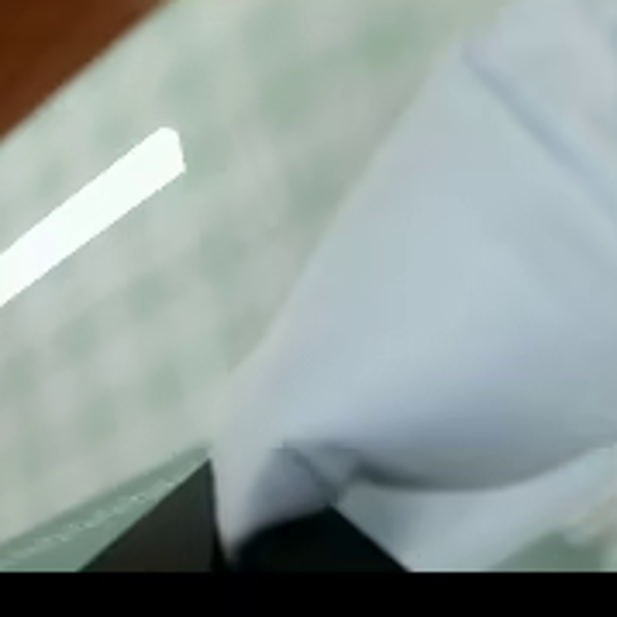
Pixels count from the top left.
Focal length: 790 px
Compared with the surface at column 294, row 191, is the surface at column 74, row 367 closer to the camera? Reply YES or NO. NO
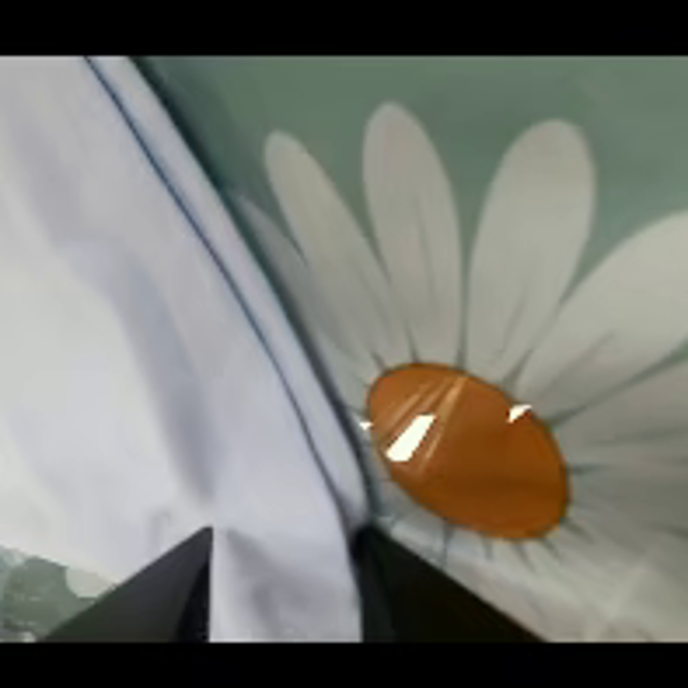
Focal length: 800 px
Compared with the surface at column 459, row 295, is the surface at column 242, row 337 closer to the camera? Reply YES or NO. NO
